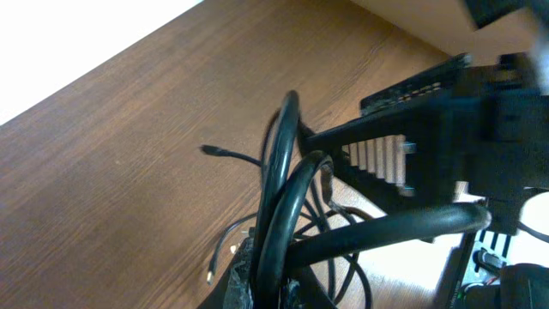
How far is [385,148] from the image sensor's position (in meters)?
0.13

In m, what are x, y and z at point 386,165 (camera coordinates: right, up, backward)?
(0.052, -0.005, -0.131)

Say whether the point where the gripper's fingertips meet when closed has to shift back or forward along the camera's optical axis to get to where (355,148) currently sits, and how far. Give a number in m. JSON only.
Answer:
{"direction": "forward", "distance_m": 0.047}

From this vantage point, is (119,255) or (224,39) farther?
(224,39)

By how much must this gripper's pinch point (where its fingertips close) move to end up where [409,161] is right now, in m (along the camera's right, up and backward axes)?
(0.059, 0.031, -0.024)

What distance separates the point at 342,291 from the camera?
0.41m

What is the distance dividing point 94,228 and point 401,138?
44.8cm

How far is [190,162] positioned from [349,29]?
1.719 ft

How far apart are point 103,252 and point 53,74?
332mm

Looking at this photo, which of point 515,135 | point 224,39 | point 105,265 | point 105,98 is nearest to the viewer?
point 515,135

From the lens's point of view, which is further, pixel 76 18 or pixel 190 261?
pixel 76 18

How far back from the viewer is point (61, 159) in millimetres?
451

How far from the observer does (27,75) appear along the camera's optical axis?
45.6 cm

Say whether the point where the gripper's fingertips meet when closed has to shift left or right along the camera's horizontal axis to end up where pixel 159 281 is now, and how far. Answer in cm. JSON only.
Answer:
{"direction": "left", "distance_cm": 16.2}

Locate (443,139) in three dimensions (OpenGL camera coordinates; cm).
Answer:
(6.3, 0.6, -10.4)

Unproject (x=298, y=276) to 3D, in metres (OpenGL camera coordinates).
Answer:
(0.006, -0.031, -0.070)

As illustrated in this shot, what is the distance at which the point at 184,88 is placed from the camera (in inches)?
21.63

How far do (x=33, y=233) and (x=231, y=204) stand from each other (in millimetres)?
282

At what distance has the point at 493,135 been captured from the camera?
0.11 m

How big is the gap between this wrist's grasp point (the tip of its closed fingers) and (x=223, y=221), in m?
0.36

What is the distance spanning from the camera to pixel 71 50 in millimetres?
492

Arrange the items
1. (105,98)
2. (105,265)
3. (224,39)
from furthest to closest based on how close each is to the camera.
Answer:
(224,39), (105,98), (105,265)

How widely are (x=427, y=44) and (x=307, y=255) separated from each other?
2.680 feet

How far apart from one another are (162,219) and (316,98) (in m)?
0.37

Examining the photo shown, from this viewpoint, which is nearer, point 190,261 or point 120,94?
point 190,261

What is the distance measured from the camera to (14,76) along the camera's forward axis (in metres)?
0.44

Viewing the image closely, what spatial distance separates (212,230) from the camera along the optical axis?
43.0 cm
